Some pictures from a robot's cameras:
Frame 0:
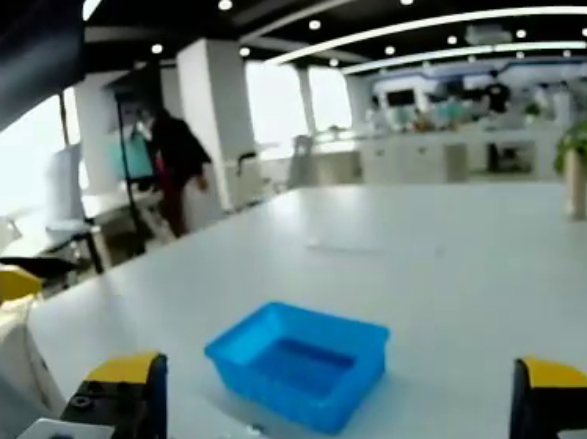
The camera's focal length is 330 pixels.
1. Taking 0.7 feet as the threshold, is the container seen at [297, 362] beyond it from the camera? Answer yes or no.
Yes
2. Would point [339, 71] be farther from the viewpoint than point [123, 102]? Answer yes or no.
Yes
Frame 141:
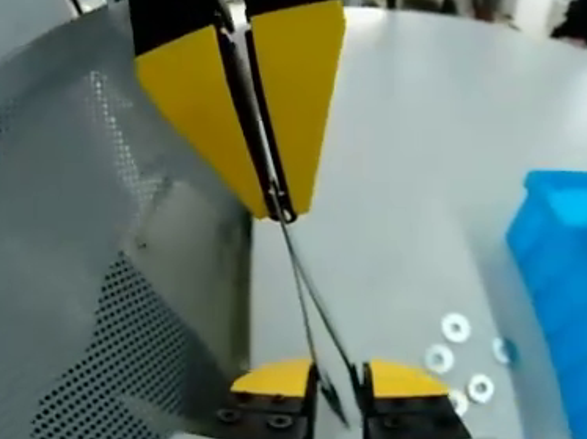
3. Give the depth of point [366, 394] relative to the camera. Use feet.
Approx. 0.3 feet
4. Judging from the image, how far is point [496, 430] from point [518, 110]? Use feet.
Approx. 1.1 feet
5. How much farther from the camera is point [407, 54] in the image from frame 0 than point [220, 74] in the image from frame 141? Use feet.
14.6 feet
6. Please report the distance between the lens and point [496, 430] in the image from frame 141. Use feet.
Approx. 0.4 feet
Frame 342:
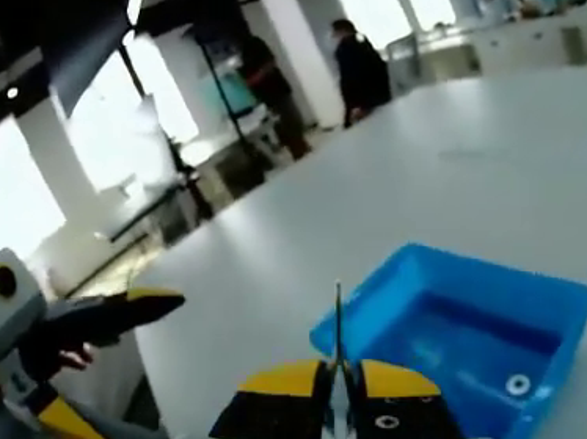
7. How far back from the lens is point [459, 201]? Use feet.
Approx. 1.3 feet
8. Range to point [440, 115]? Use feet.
Approx. 2.4 feet
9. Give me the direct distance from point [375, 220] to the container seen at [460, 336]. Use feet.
Approx. 0.8 feet
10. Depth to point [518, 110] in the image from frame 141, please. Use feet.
Approx. 1.0 feet
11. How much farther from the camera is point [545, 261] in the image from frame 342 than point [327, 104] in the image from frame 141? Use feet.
0.6 feet
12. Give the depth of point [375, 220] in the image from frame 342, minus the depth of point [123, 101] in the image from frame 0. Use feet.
-4.4 feet
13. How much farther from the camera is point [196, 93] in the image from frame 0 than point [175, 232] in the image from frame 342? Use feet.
5.5 feet
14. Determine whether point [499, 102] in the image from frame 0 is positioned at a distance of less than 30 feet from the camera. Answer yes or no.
Yes
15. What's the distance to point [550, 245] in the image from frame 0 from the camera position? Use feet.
Approx. 1.6 feet
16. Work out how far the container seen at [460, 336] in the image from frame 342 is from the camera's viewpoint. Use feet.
Approx. 0.7 feet
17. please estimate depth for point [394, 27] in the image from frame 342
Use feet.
Approx. 14.7 feet
